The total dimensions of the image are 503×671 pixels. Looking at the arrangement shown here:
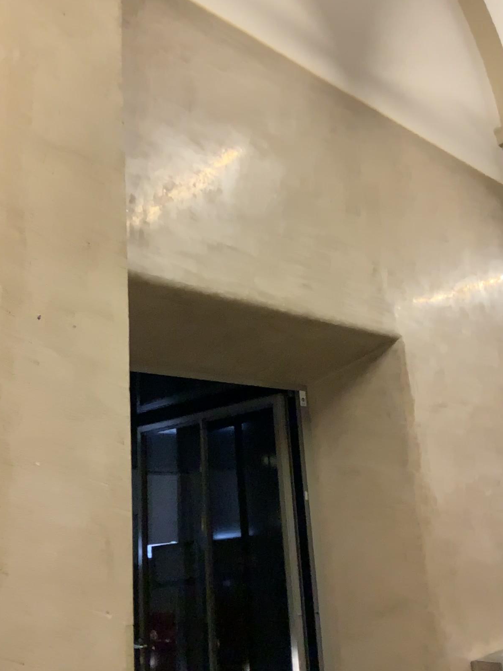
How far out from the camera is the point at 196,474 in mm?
4379

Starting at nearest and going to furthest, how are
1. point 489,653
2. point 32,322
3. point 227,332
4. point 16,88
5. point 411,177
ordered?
1. point 32,322
2. point 16,88
3. point 227,332
4. point 489,653
5. point 411,177

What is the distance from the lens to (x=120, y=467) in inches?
84.5

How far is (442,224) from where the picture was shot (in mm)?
4520

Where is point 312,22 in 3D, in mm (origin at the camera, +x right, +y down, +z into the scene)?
(366, -1862, 4018)

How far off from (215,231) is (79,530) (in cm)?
150

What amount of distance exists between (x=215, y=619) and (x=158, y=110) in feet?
9.75

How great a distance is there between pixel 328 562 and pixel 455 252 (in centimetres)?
221

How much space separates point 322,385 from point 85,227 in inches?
79.7

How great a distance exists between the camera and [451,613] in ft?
11.5

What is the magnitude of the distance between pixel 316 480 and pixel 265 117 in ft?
6.65

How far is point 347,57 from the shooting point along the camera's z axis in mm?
4218

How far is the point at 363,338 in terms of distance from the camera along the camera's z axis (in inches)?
145

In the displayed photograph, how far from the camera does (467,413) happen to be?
416 cm

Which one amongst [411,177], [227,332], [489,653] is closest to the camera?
[227,332]

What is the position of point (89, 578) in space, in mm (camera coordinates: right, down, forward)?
(-487, 727, 1987)

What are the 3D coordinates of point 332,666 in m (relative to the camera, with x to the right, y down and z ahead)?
(0.43, 1.79, 3.59)

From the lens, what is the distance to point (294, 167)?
11.6 ft

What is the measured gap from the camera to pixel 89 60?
251 centimetres

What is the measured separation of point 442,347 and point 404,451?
0.80m

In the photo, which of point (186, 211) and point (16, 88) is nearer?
point (16, 88)

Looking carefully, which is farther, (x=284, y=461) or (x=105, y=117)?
(x=284, y=461)
